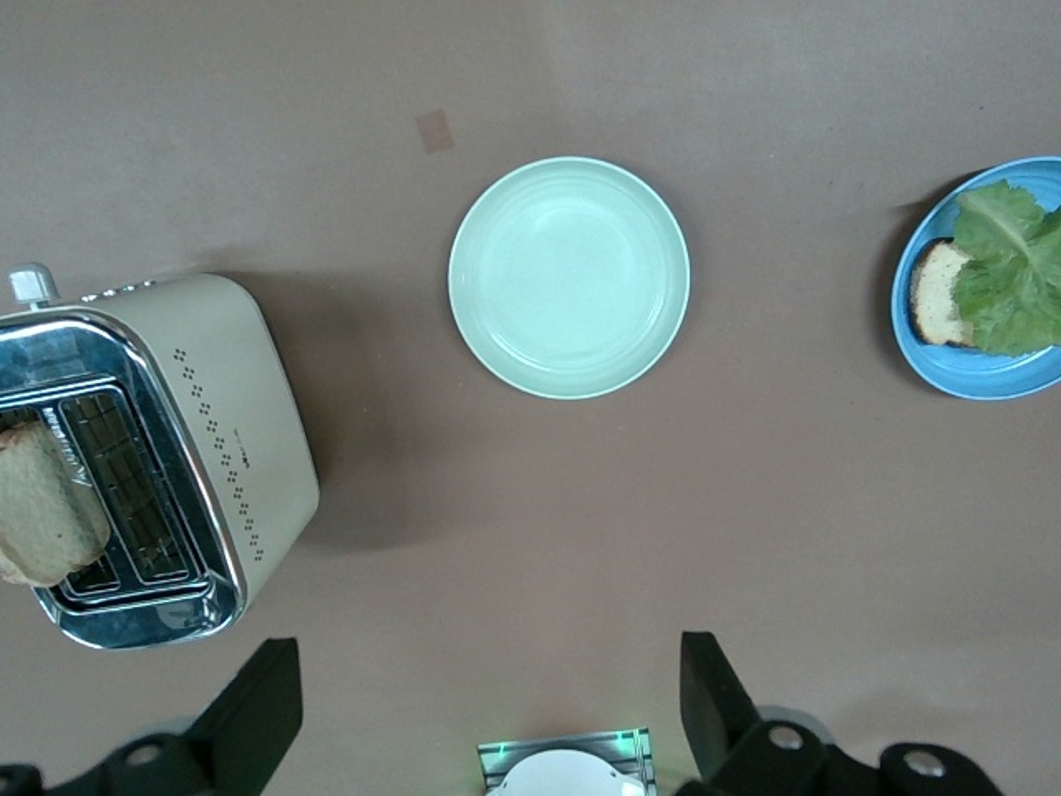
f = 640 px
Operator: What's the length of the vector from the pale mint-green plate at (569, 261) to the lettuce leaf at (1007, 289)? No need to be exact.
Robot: The distance is about 14 inches.
